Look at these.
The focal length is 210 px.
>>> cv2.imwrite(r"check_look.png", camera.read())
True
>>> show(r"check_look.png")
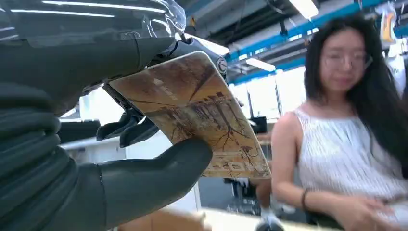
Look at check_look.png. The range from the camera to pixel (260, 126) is 8.8 ft.
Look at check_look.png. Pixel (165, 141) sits 1.8 ft from the camera.
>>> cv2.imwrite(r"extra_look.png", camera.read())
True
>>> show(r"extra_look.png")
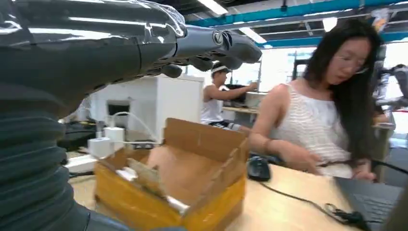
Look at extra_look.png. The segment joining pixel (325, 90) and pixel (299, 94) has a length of 0.3 ft.
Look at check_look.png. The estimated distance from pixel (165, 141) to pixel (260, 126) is 7.5 ft.
